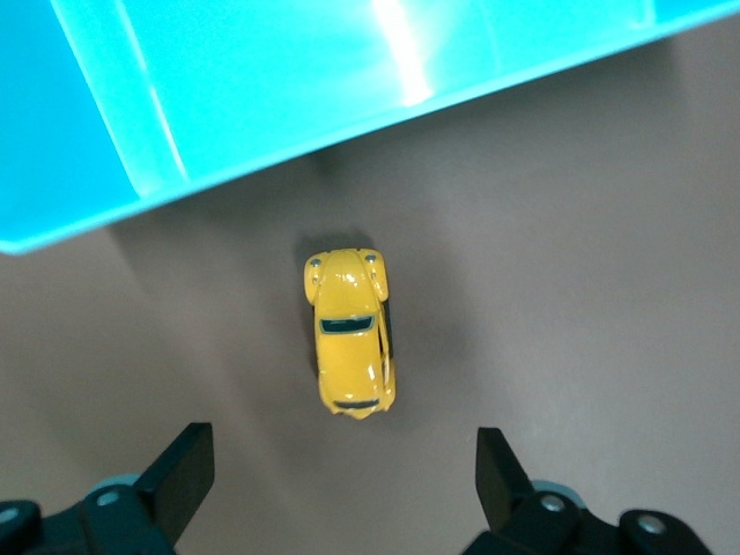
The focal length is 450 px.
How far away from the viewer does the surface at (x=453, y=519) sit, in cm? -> 31.9
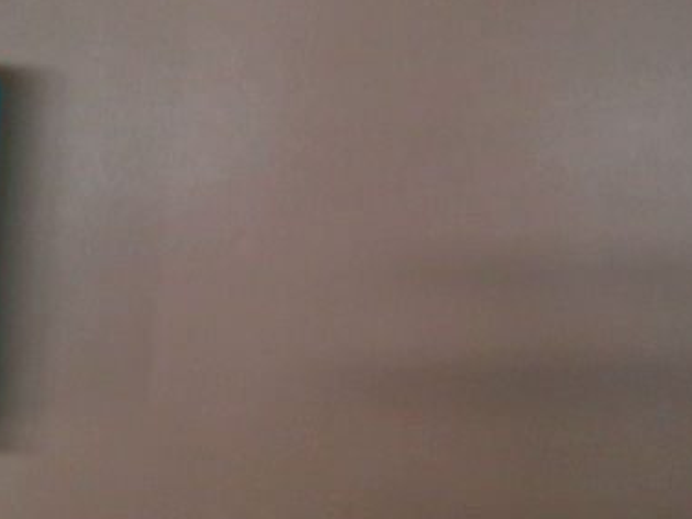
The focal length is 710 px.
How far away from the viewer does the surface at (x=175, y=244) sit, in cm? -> 59.3
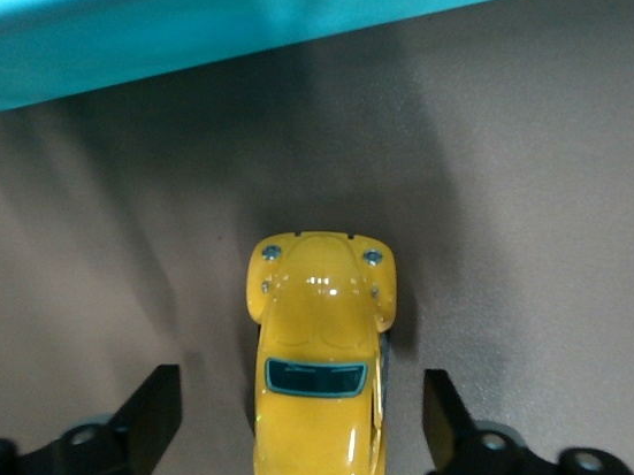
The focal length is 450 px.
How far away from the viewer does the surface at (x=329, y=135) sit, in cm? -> 15.0
